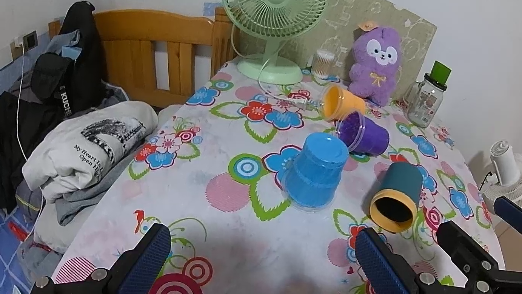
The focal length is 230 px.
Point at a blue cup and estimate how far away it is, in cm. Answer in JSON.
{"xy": [314, 170], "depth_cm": 24.9}
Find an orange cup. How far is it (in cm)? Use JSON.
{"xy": [342, 102], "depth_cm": 40.2}
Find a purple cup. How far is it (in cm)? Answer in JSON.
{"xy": [364, 134], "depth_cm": 33.4}
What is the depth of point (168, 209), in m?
0.25
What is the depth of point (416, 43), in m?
0.51
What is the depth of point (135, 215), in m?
0.24
